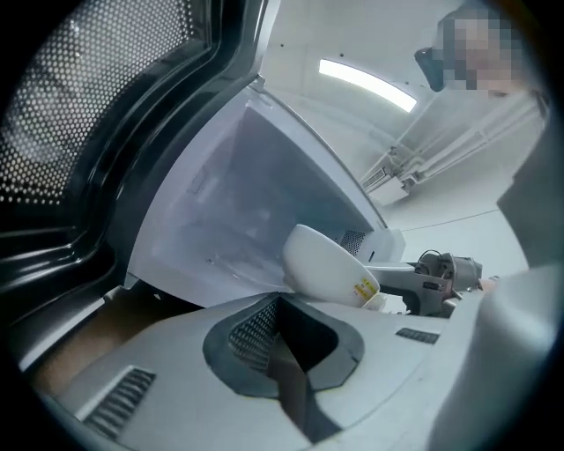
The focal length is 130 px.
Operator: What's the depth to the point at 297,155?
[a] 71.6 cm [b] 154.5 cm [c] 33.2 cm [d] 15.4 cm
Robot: [d] 15.4 cm
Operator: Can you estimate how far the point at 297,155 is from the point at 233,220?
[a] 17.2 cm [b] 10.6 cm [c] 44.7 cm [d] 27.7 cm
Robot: [d] 27.7 cm
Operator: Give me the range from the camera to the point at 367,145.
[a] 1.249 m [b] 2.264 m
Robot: [b] 2.264 m
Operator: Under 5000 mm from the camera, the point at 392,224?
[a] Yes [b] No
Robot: [a] Yes
